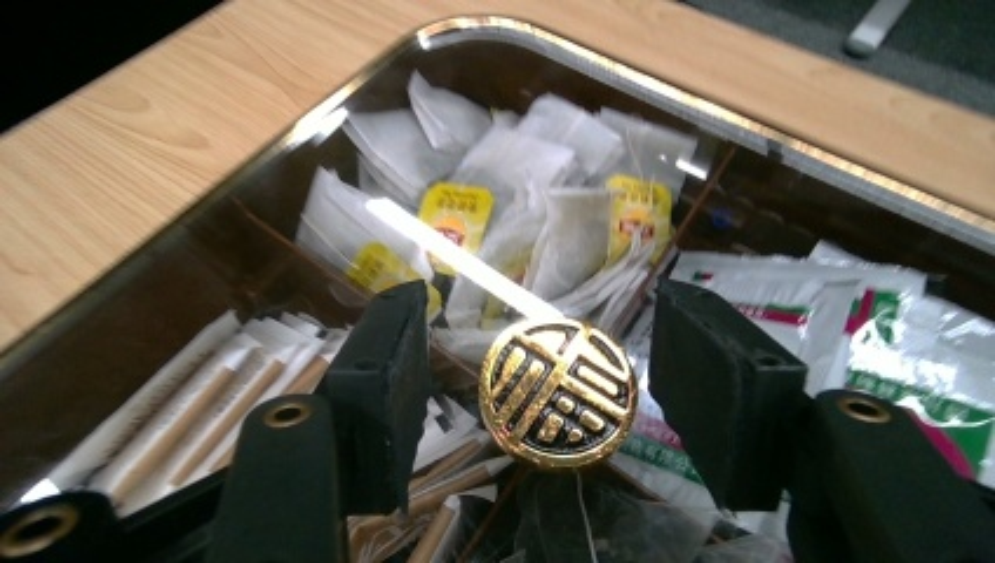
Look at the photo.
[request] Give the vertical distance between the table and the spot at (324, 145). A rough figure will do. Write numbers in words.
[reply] five centimetres
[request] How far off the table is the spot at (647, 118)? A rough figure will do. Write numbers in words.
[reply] five centimetres
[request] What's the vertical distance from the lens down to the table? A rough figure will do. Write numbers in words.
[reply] nineteen centimetres
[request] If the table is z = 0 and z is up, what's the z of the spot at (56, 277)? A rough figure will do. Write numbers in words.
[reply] zero centimetres
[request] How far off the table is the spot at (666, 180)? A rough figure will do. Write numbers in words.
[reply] four centimetres
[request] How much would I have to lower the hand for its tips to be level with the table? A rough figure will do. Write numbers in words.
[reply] nine centimetres
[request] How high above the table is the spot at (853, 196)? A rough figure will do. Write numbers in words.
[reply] five centimetres
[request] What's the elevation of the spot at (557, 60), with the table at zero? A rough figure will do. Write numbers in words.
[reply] six centimetres
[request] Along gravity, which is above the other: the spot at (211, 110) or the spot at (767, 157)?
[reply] the spot at (767, 157)
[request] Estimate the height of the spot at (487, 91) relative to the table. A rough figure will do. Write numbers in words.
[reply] four centimetres
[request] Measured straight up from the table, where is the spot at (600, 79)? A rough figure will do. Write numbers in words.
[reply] five centimetres
